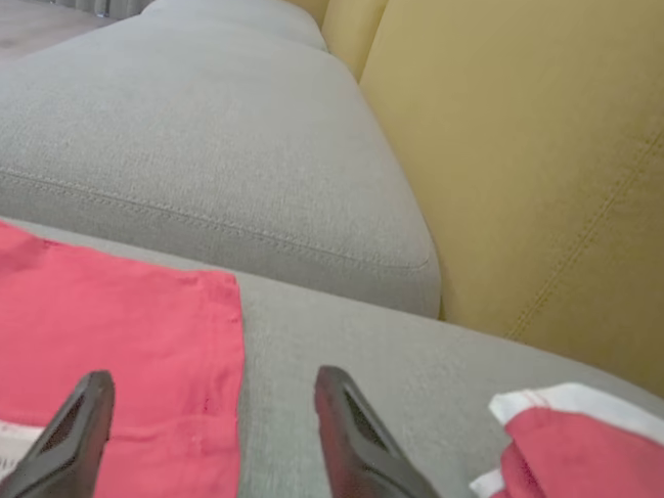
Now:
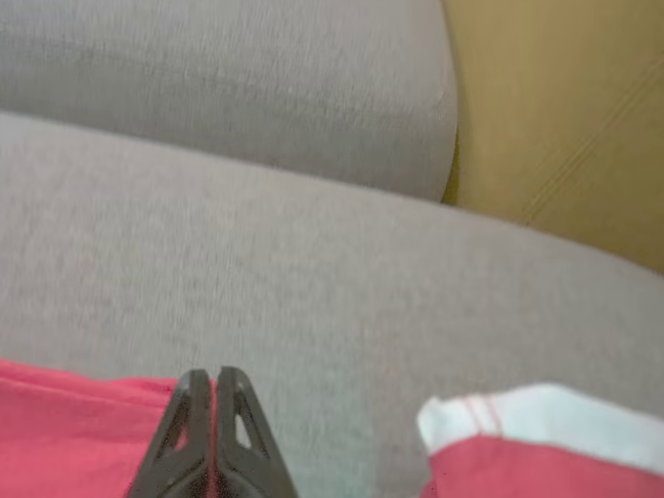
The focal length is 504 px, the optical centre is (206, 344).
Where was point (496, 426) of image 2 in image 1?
[545, 403]
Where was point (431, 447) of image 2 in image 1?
[503, 420]
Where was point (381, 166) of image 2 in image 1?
[388, 304]
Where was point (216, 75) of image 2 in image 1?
[262, 232]
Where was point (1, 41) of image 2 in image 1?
[101, 200]
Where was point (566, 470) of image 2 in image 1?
[596, 428]
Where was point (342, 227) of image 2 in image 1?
[385, 323]
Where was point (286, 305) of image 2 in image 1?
[363, 362]
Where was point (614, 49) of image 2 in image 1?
[553, 221]
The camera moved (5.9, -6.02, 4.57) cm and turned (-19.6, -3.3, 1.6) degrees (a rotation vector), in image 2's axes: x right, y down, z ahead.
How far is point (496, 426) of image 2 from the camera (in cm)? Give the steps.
Same point in image 1: (545, 403)
Lens distortion: small
With the camera's turn undone = (545, 403) rotated by (19.6, 3.3, -1.6) degrees = (597, 216)
Shift in y = 216 - 426 = -210 px
Pixels from centre = 216 - 344 = -128 px
Depth = (focal length * move down - pixels from centre * move ahead) / shift = (504 * (-6.02) - (-128) * 4.57) / (-210) = (-3034.08 - (-584.96)) / (-210) = -2449.12 / (-210) = 11.7 cm
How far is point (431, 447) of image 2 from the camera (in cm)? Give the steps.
Same point in image 1: (503, 420)
Lens distortion: small
With the camera's turn undone = (503, 420) rotated by (19.6, 3.3, -1.6) degrees = (547, 236)
Shift in y = 236 - 447 = -211 px
Pixels from centre = 236 - 344 = -108 px
Depth = (focal length * move down - pixels from centre * move ahead) / shift = (504 * (-6.02) - (-108) * 4.57) / (-211) = (-3034.08 - (-493.56)) / (-211) = -2540.52 / (-211) = 12.0 cm
